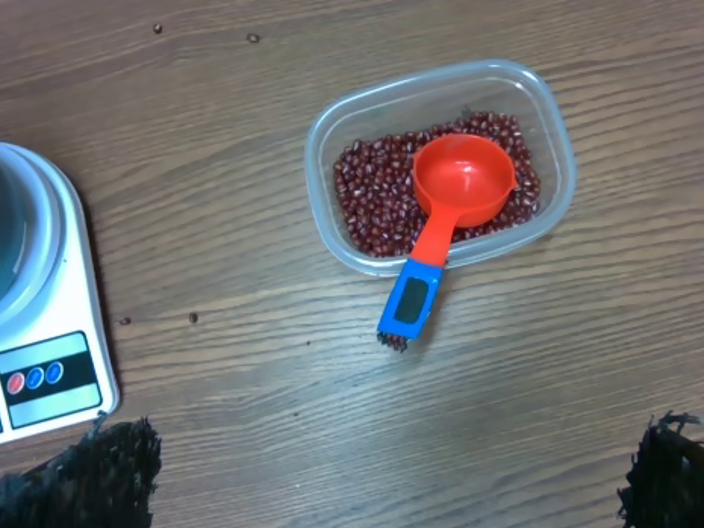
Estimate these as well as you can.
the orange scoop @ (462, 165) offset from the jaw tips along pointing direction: 26.5cm
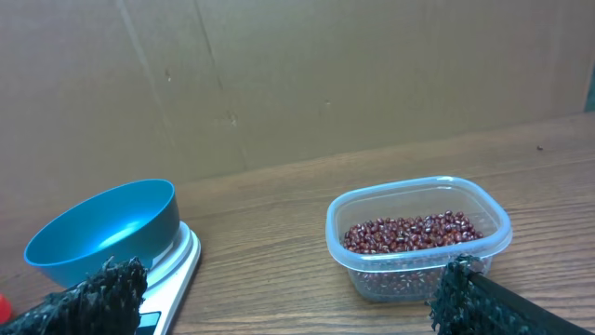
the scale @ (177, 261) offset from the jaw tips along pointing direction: 21.1cm
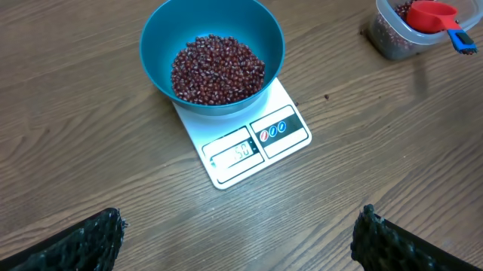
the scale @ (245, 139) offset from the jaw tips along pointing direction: 22.6cm
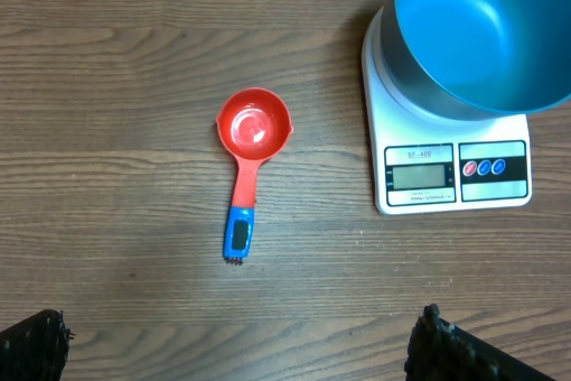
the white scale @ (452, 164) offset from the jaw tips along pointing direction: 24.9cm
